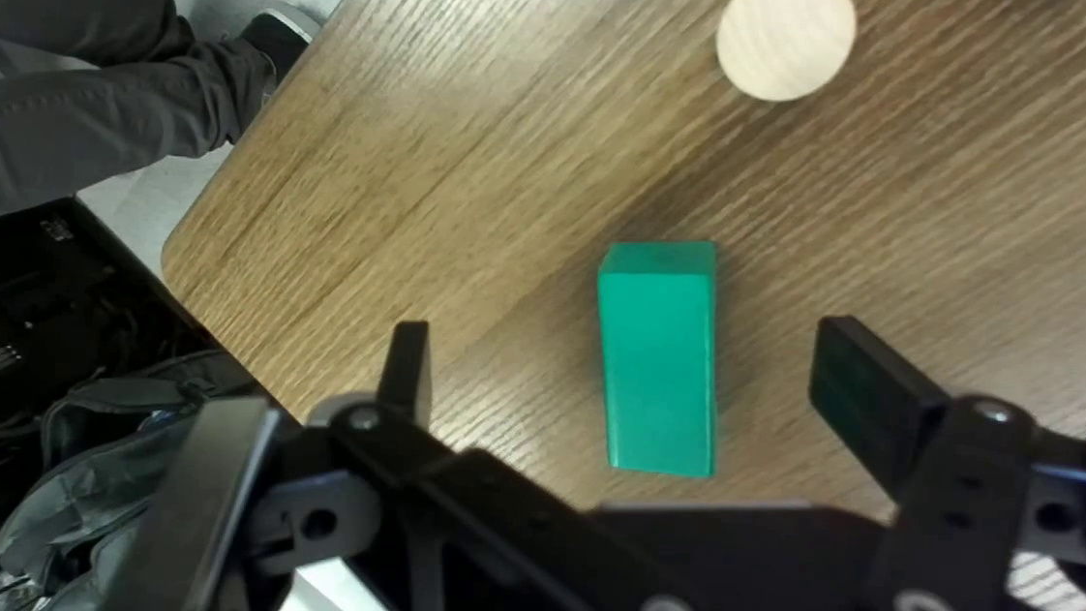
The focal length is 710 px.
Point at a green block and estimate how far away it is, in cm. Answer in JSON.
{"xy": [656, 275], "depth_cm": 17.7}
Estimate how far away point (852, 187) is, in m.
0.189
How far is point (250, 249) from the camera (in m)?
0.249
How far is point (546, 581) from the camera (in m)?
0.073
